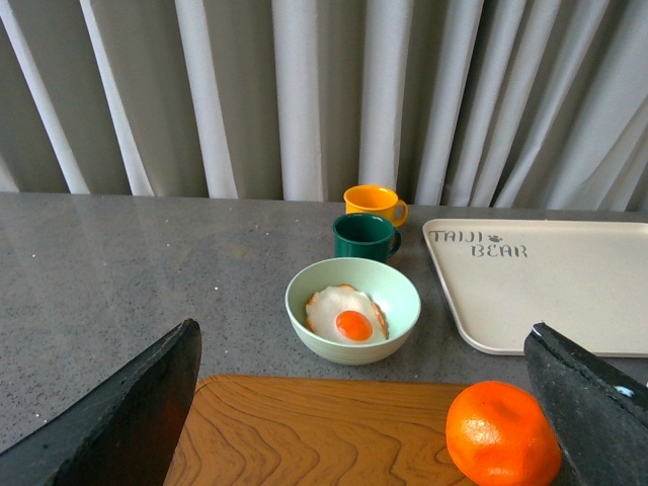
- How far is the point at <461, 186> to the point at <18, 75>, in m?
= 0.726
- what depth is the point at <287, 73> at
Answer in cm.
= 57.2
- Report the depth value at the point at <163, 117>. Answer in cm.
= 64.7
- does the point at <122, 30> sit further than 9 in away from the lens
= Yep
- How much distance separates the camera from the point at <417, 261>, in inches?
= 21.5
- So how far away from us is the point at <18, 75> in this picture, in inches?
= 24.6
